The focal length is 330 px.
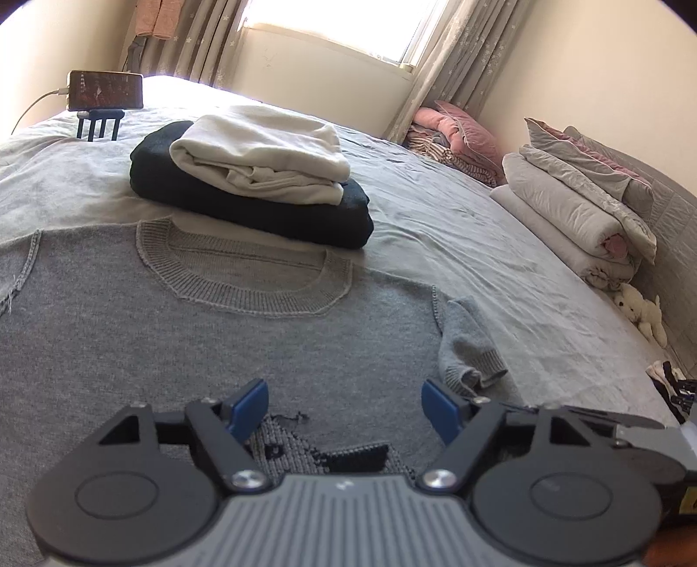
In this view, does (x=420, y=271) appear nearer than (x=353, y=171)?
Yes

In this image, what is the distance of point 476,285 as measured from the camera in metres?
0.415

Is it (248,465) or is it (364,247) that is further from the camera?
(364,247)

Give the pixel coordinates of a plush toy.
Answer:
(640, 312)

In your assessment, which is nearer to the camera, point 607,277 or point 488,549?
point 488,549

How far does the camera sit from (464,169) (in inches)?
71.63

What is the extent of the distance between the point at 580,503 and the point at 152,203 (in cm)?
36.4

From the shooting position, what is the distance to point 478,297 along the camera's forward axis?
0.385 meters

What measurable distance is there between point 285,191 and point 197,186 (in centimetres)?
8.6

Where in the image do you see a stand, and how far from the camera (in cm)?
(102, 115), 34.5 cm

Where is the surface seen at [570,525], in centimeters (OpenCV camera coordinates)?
(4.2, 4.0, 3.8)

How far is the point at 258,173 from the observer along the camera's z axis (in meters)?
0.276

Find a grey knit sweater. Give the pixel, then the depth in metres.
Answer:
(183,332), 0.180 metres

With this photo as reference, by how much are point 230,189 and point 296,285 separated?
0.382 ft

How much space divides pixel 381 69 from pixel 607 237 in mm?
1959

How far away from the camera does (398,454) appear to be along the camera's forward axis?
0.567ft

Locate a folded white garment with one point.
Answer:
[260, 152]

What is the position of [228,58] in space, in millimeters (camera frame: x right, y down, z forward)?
(-735, -1584, 1534)

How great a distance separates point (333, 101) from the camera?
78.81 inches

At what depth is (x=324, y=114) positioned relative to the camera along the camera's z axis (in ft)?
6.732

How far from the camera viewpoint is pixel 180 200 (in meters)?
0.279
